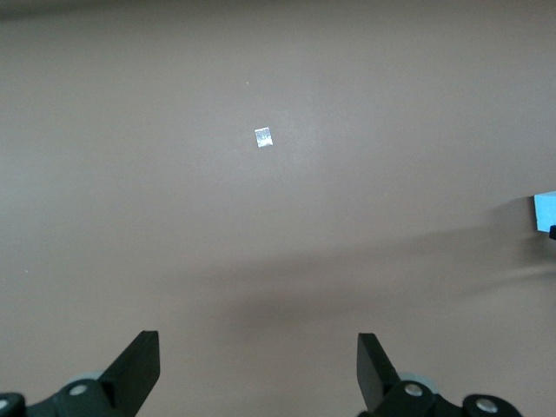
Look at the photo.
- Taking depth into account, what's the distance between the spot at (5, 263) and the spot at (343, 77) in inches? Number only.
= 26.4
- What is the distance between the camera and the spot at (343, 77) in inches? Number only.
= 21.8
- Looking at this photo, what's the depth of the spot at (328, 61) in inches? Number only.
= 21.8
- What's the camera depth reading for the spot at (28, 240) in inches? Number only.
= 23.1
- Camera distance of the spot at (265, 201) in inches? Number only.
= 22.6
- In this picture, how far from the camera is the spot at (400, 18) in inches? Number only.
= 21.5
